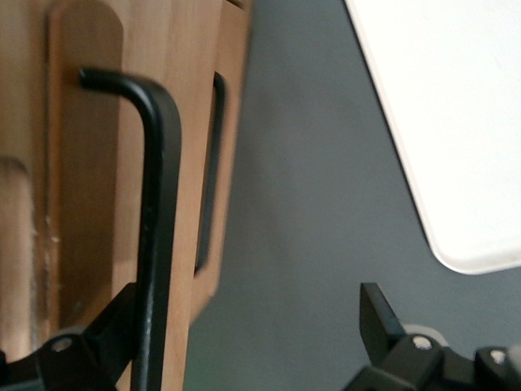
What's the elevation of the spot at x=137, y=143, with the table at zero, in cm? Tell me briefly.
It's 24.1 cm up.

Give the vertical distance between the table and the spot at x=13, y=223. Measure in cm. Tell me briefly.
It's 29.6 cm up.

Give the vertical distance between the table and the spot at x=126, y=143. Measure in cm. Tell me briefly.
It's 24.9 cm up.

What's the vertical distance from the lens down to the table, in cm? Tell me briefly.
The camera is at 38.3 cm.

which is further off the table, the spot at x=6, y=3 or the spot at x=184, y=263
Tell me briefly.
The spot at x=6, y=3 is higher.

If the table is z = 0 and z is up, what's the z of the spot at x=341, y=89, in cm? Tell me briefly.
Its height is 0.0 cm.

